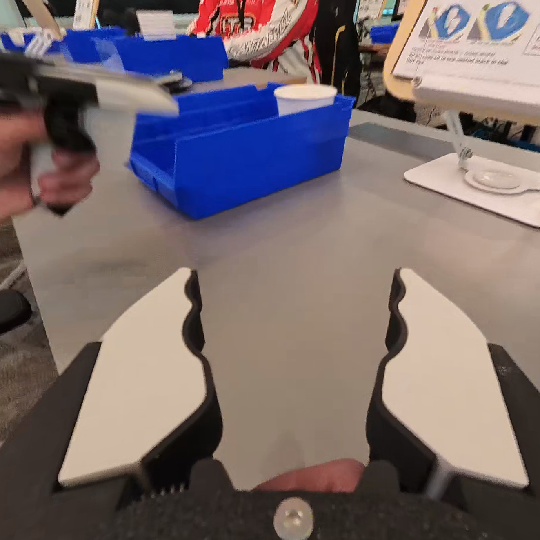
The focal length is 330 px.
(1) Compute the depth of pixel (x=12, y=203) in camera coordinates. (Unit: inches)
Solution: The camera is 11.8 inches from pixel (x=12, y=203).
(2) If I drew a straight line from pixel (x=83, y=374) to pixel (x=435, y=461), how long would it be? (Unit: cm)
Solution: Just about 7.9 centimeters.
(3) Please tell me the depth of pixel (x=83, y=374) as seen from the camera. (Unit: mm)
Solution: 80 millimeters.
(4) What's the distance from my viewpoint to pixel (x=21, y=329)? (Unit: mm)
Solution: Its depth is about 1360 millimeters.
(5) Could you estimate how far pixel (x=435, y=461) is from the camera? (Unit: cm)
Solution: Roughly 5.7 centimeters from the viewpoint.
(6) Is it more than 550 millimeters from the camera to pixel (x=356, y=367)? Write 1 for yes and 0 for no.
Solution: 0
